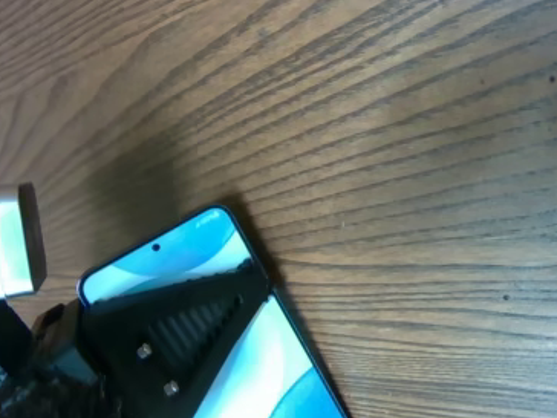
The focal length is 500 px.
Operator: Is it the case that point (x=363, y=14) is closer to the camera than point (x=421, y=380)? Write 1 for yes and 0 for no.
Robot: 1
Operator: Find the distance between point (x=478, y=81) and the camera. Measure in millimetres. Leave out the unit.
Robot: 166
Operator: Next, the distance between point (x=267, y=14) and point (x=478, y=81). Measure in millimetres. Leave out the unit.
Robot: 89
